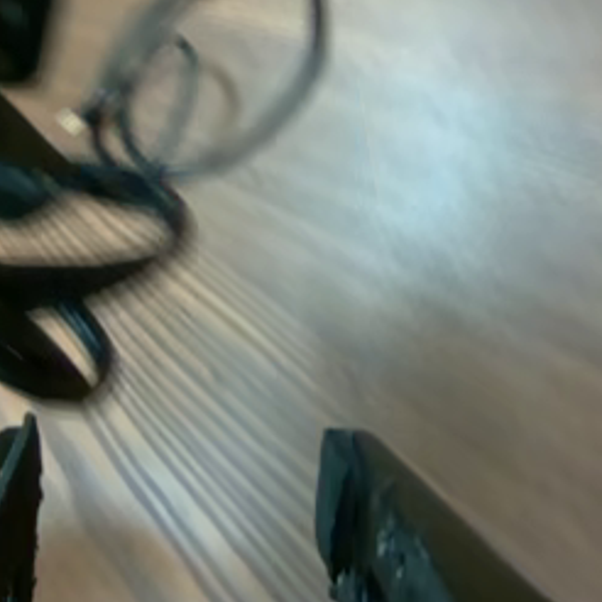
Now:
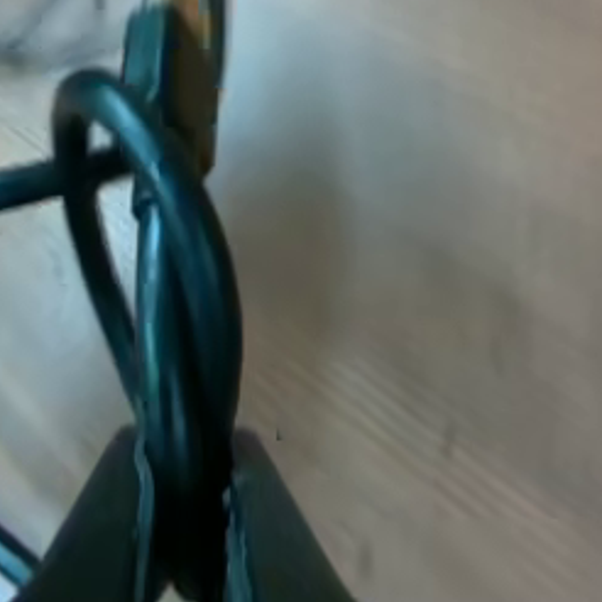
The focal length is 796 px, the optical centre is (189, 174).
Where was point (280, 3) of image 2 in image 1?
[401, 76]
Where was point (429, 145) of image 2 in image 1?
[576, 215]
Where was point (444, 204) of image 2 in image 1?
[600, 284]
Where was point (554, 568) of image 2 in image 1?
out of view
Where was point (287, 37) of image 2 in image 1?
[412, 113]
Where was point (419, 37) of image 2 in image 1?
[553, 90]
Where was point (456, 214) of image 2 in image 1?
out of view
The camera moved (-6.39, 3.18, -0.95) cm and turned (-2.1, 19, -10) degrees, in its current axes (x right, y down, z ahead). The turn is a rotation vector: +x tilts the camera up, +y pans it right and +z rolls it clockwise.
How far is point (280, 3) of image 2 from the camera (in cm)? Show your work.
Same point in image 1: (401, 76)
Lens distortion: small
With the camera's turn undone = (401, 76) rotated by (2.1, -19, 10) degrees = (150, 65)
Disparity in x = 150 − 280 = -130 px
Pixels from centre = 150 − 189 = -39 px
Depth = (focal length × move right − pixels from centre × move ahead) / disparity = (796 × (-6.39) − (-39) × (-0.95)) / (-130) = (-5086.44 − 37.05) / (-130) = -5123.49 / (-130) = 39.4 cm
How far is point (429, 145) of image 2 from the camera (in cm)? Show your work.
Same point in image 1: (576, 215)
Lens distortion: small
With the camera's turn undone = (576, 215) rotated by (2.1, -19, 10) degrees = (277, 222)
Disparity in x = 277 − 429 = -152 px
Pixels from centre = 277 − 189 = 88 px
Depth = (focal length × move right − pixels from centre × move ahead) / disparity = (796 × (-6.39) − 88 × (-0.95)) / (-152) = (-5086.44 − (-83.6)) / (-152) = -5002.84 / (-152) = 32.9 cm
